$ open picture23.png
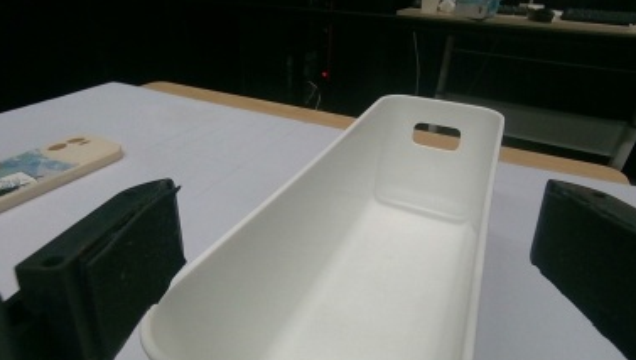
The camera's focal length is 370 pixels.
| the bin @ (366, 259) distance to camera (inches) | 11.1 |
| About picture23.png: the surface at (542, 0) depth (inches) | 57.1 |
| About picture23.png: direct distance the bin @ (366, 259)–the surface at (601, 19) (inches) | 52.9 |
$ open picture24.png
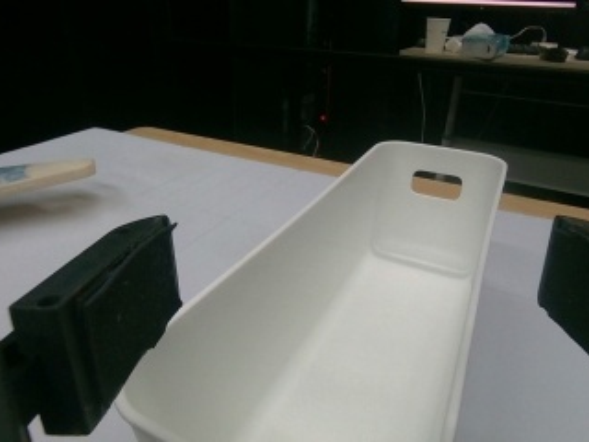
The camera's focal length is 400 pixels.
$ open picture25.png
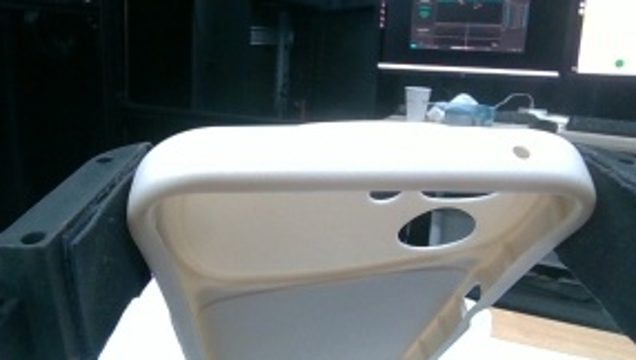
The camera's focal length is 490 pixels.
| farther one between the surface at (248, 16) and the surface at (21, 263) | surface at (248, 16) |
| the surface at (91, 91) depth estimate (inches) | 62.1 |
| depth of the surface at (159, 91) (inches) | 63.1 |
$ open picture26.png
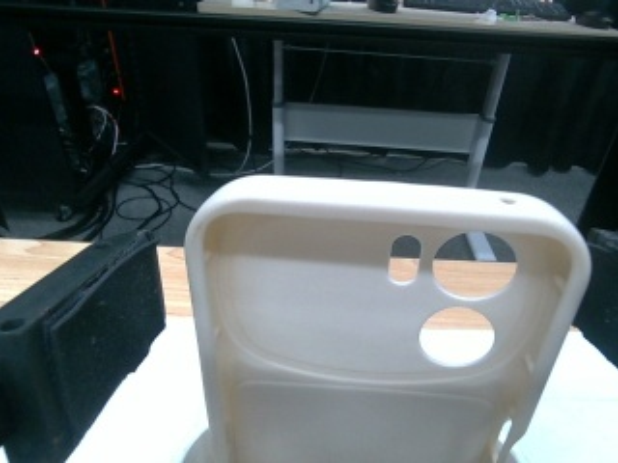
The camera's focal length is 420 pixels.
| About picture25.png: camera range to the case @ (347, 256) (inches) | 3.8 |
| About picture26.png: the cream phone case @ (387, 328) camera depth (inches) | 4.0 |
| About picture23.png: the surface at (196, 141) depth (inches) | 18.2 |
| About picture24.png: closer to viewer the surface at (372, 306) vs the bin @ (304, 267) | bin @ (304, 267) |
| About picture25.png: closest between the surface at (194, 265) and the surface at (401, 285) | surface at (194, 265) |
